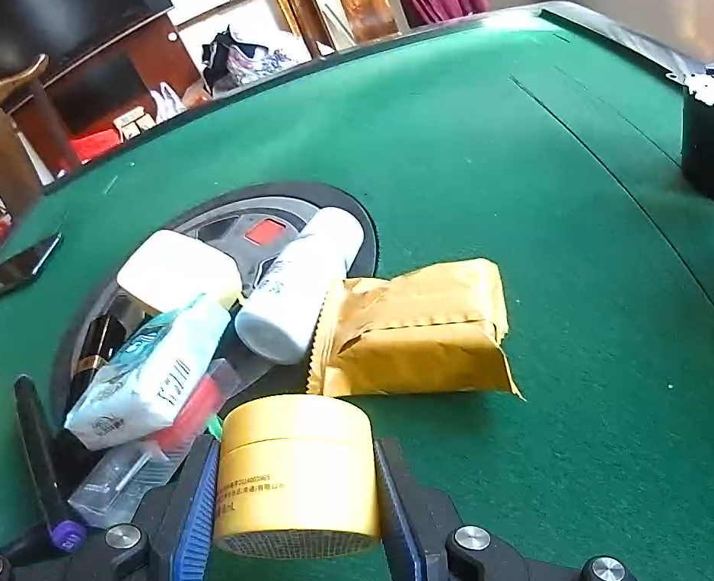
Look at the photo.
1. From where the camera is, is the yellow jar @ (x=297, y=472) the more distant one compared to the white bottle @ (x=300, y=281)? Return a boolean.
false
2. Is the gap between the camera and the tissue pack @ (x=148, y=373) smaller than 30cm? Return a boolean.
true
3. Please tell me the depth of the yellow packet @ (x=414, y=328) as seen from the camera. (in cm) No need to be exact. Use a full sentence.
The yellow packet @ (x=414, y=328) is at a depth of 16cm.
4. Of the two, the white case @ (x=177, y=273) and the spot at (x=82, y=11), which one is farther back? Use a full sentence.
In terms of distance to the camera, between the white case @ (x=177, y=273) and the spot at (x=82, y=11) the larger belongs to the spot at (x=82, y=11).
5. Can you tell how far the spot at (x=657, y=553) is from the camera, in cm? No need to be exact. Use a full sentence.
Seen from the camera, the spot at (x=657, y=553) lies at a depth of 10cm.
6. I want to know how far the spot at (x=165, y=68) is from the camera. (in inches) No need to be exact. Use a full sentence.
The distance between the lens and the spot at (x=165, y=68) is 76in.
